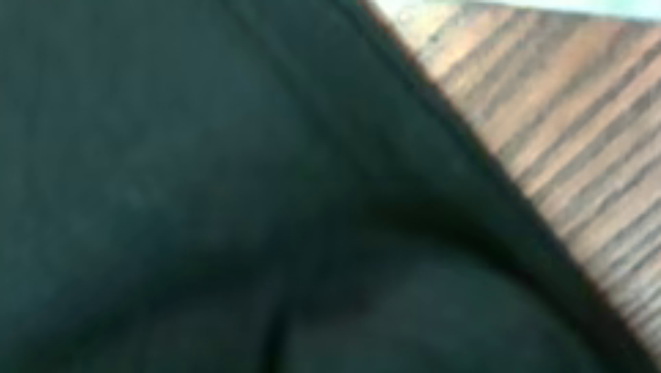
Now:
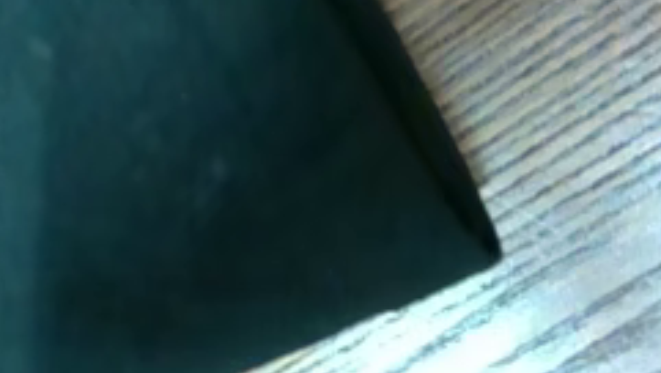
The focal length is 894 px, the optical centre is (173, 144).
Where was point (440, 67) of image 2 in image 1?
[659, 335]
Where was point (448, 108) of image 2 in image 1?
out of view
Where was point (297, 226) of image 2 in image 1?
out of view
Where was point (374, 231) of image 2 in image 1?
out of view
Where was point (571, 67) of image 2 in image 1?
out of view
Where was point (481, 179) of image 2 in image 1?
out of view
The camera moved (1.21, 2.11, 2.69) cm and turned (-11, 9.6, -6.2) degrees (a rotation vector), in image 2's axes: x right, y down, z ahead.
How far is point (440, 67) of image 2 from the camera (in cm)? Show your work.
In image 1: (659, 335)
Lens distortion: small
With the camera's turn undone = (659, 335) rotated by (11, -9.6, 6.2) degrees = (458, 192)
Parallax in y = 192 - 67 = 125 px
Pixels from centre = 192 - 144 = 48 px
Depth = (focal length * move down - pixels from centre * move ahead) / parallax = (894 * 2.11 - 48 * 2.69) / 125 = (1886.34 - 129.12) / 125 = 1757.22 / 125 = 14.1 cm
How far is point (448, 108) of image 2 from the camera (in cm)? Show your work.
In image 1: out of view, so can't triangulate
Depth by eye ~ 13.9 cm
